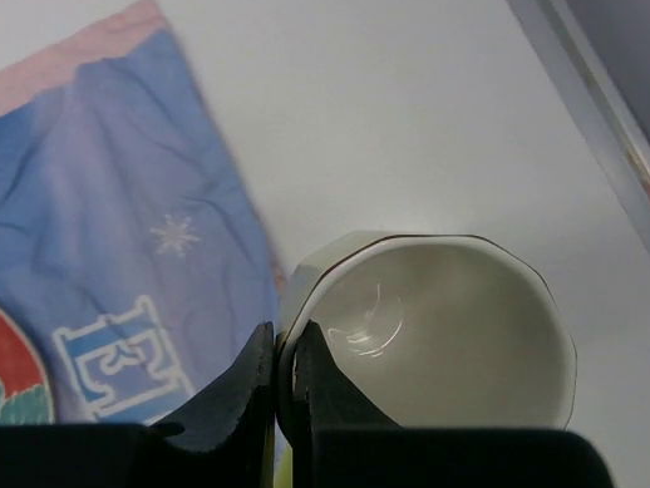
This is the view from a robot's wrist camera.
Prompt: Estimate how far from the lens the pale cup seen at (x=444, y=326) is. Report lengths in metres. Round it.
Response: 0.19

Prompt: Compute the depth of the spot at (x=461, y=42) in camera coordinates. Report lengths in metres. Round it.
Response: 0.38

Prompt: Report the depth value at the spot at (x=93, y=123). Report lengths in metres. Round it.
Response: 0.38

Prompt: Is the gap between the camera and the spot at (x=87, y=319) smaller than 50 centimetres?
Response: Yes.

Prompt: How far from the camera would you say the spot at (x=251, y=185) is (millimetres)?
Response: 367

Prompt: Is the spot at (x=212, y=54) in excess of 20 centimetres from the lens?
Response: Yes.

